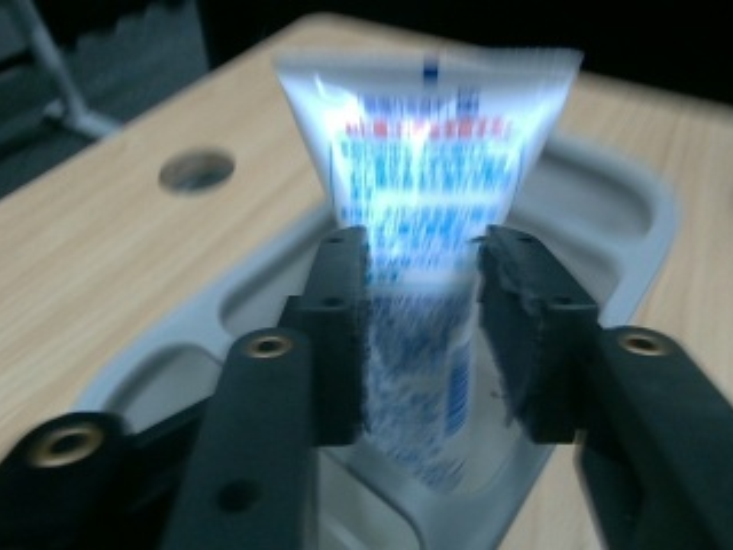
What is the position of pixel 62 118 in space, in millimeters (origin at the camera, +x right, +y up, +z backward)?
(-909, 471, -1527)

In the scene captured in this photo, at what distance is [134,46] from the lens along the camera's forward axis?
1983 mm

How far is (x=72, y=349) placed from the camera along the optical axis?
240 mm

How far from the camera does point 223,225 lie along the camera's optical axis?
297 mm

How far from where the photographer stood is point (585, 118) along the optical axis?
0.364 meters

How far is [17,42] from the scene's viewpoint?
4.476 feet

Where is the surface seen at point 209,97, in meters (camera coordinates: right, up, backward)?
(-0.124, 0.141, -0.401)

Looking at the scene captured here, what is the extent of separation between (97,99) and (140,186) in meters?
1.663

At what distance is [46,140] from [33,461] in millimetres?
1726

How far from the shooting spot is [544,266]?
9.1cm

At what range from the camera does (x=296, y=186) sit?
0.320 metres

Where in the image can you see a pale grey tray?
(626, 195)

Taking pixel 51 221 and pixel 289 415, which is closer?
pixel 289 415

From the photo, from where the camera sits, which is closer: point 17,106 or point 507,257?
point 507,257

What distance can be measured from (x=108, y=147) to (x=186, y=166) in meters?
0.064

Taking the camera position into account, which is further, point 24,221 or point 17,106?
point 17,106

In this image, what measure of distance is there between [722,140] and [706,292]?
0.158 metres

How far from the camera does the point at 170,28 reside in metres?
2.092
